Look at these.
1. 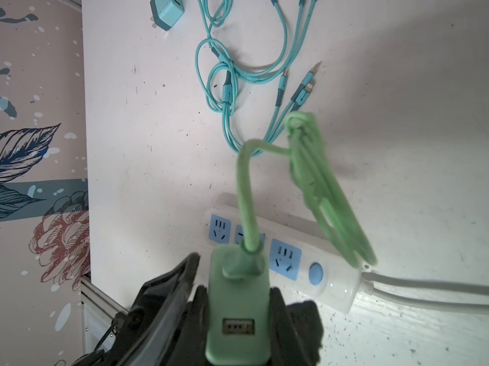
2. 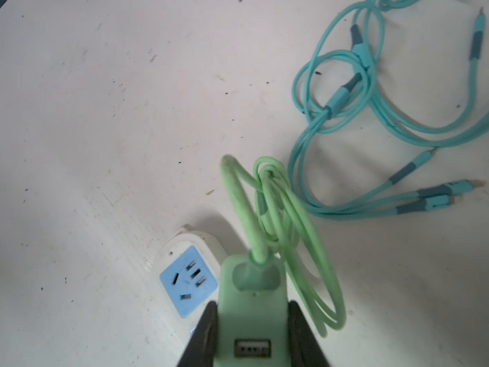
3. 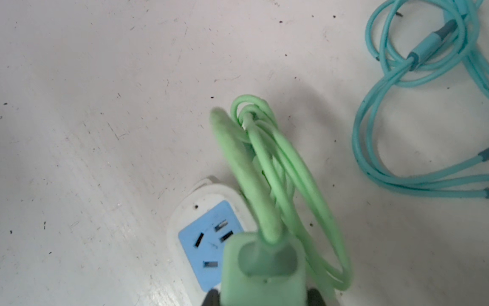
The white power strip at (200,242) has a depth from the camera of 16 cm.
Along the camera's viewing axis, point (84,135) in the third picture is 23 cm out.
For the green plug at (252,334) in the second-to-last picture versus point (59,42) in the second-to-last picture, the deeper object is point (59,42) in the second-to-last picture.
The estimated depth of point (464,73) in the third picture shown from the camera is 18 cm.
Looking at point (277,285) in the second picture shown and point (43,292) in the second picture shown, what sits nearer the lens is point (277,285) in the second picture shown.
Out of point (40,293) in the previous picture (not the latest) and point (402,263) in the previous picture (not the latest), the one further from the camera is point (40,293) in the previous picture (not the latest).
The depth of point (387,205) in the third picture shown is 17 cm.
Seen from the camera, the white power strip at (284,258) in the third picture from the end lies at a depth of 23 cm.
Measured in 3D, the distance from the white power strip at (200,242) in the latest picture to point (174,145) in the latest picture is 8 cm.
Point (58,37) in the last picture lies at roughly 26 cm from the camera.
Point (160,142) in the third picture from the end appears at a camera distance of 37 cm.
